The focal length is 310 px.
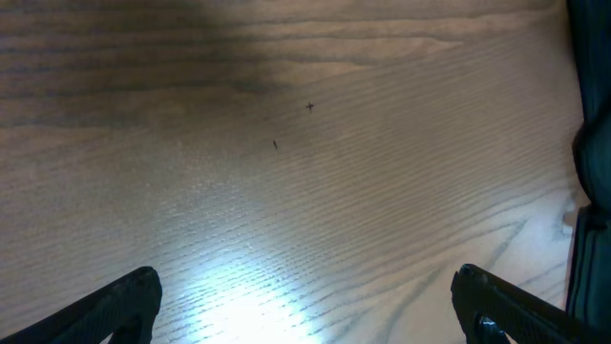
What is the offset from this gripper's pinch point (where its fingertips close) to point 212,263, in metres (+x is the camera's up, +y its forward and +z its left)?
(-0.026, 0.107, 0.061)

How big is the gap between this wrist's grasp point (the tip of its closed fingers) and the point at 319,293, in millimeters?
145

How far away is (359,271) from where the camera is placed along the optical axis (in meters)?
0.240

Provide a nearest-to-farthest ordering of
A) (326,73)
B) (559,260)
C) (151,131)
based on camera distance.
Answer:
(151,131)
(326,73)
(559,260)

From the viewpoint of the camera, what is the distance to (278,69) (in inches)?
8.57

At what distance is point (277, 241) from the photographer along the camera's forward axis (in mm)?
217

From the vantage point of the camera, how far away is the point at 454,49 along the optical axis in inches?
10.78

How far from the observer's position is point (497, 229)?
29.3 centimetres

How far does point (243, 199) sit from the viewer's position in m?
0.209

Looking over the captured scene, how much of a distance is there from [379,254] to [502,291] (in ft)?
0.579

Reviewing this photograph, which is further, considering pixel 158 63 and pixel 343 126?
pixel 343 126

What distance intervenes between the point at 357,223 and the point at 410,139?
0.084 metres

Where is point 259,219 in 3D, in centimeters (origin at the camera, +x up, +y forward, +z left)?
(-3.2, 21.3, 3.3)

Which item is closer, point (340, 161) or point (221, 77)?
point (221, 77)

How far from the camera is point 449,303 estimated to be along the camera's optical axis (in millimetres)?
272

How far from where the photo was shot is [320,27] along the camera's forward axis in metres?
0.229

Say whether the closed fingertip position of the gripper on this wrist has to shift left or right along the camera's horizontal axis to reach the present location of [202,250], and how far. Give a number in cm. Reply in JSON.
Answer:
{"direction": "left", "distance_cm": 6.7}

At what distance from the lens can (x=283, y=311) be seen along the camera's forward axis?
0.219 metres

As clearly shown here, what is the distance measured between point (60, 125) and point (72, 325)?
0.156m

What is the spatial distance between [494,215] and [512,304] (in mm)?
256

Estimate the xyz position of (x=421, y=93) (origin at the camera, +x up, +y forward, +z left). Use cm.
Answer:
(6.6, 26.1, -9.6)

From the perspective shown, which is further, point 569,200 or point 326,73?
point 569,200

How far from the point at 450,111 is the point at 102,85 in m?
0.262

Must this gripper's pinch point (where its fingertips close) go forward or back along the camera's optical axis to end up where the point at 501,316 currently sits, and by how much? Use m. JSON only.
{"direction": "back", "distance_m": 0.022}

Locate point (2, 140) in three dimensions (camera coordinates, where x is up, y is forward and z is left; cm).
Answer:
(1.7, 16.4, 16.3)

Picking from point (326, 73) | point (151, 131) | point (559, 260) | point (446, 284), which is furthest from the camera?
point (559, 260)
